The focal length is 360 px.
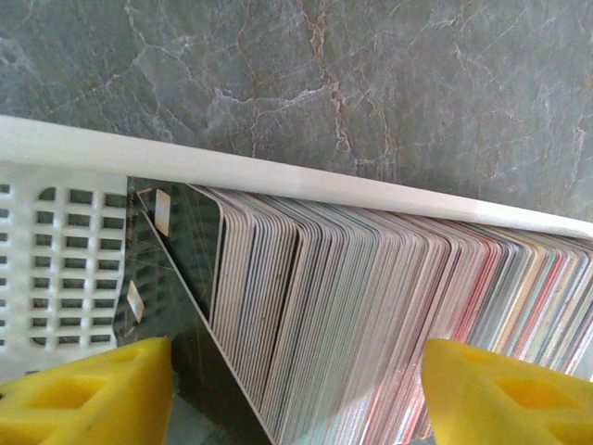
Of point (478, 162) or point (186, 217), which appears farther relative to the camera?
point (478, 162)

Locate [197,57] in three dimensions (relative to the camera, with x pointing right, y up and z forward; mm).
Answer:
(-31, 49, 109)

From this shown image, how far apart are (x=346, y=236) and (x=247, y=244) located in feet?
0.080

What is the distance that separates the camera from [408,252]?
98 millimetres

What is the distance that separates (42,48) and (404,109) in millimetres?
123

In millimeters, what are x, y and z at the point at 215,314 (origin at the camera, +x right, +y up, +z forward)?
(-19, -21, 80)

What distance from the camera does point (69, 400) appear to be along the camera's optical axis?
7.1cm

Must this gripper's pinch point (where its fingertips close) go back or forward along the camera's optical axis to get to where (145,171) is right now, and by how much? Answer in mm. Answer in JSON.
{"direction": "back", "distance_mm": 17}

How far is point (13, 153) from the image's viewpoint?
0.216ft

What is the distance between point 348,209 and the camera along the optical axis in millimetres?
105

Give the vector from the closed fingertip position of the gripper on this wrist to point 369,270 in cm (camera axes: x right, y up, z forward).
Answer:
(1.8, 2.2, 0.1)

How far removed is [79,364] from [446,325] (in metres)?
0.104

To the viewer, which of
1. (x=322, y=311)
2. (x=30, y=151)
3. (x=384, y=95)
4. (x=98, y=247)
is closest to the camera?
(x=30, y=151)

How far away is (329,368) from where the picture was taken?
0.334ft

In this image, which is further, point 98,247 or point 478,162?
point 478,162

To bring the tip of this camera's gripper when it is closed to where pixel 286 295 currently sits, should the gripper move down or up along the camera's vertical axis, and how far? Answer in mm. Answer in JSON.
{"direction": "up", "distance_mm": 17}

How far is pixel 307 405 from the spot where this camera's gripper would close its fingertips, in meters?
0.021

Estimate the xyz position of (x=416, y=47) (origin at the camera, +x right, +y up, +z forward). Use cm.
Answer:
(4.5, 6.7, 14.0)

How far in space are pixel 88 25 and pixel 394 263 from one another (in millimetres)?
103

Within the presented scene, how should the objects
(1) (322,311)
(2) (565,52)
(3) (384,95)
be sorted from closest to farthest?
(1) (322,311) → (3) (384,95) → (2) (565,52)

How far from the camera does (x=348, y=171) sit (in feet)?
0.485

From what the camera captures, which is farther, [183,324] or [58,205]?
[58,205]

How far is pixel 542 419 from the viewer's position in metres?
0.058

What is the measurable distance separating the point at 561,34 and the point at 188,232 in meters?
0.197

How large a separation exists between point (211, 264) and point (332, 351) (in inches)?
1.76

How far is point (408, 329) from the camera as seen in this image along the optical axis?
11.1 cm

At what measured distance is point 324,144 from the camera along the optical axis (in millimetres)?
139
